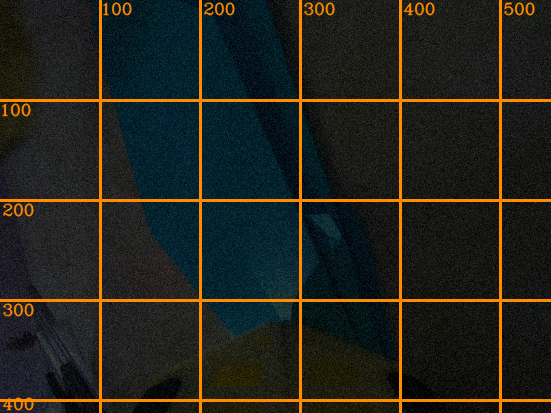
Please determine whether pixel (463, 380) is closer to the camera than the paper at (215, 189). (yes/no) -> yes
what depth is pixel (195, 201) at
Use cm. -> 11.0
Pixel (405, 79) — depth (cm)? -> 5.8
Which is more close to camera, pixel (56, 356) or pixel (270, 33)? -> pixel (270, 33)
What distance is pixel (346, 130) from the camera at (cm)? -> 6.9
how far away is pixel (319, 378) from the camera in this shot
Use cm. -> 6.6
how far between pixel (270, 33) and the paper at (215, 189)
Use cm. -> 4.5
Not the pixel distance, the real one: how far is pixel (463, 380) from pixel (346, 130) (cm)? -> 5.3
